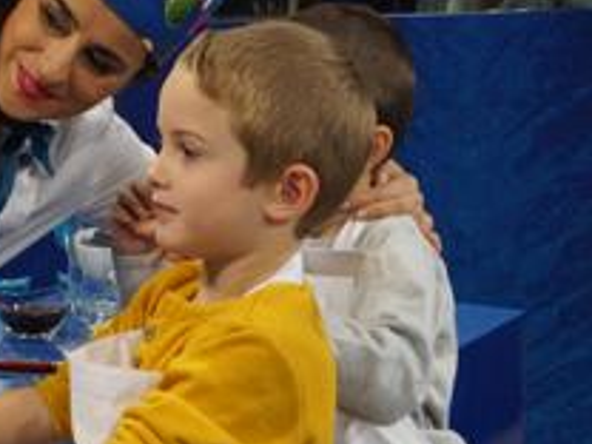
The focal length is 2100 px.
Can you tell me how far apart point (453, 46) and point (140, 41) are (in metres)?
1.70

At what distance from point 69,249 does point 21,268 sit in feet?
2.61

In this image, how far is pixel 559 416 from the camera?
4.17 m

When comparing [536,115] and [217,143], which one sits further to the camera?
[536,115]

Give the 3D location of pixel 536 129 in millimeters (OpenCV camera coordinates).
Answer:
(451, -174, 4010)

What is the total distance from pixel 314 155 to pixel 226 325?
176 millimetres

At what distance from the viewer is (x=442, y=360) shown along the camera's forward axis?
7.19 ft

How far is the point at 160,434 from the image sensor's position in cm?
175

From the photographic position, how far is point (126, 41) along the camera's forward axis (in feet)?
7.42

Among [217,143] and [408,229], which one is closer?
[217,143]

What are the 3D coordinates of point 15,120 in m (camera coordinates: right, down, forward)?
(-0.32, -0.12, 2.41)

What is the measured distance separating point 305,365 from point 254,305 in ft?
0.23

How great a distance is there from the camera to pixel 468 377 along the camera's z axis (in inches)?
114

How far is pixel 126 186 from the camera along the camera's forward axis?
8.90 ft

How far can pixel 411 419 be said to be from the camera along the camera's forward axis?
212cm

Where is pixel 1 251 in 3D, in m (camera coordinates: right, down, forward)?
(-0.36, 0.04, 2.58)

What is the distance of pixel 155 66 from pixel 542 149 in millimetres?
1775

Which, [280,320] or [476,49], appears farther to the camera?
[476,49]

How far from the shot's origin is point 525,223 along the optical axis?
4052 mm

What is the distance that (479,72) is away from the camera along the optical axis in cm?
394

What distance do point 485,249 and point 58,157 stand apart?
1.61m

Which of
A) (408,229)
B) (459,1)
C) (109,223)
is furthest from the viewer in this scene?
(459,1)

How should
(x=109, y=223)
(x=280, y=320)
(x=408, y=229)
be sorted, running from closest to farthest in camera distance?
(x=280, y=320)
(x=408, y=229)
(x=109, y=223)
